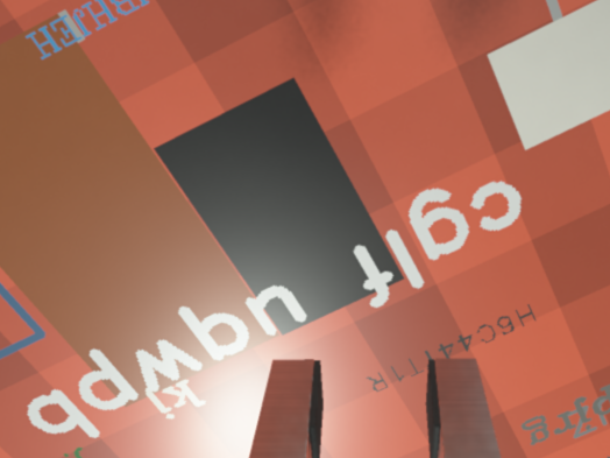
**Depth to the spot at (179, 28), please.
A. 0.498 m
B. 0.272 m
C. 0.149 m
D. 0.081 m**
C. 0.149 m

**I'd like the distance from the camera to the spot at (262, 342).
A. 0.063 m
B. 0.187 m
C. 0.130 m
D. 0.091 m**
B. 0.187 m

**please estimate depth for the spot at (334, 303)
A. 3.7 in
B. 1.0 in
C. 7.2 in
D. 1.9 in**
C. 7.2 in

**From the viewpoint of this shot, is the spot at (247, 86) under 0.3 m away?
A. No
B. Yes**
B. Yes

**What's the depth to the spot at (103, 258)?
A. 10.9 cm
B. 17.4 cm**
B. 17.4 cm

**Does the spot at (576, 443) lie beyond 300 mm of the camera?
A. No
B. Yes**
A. No

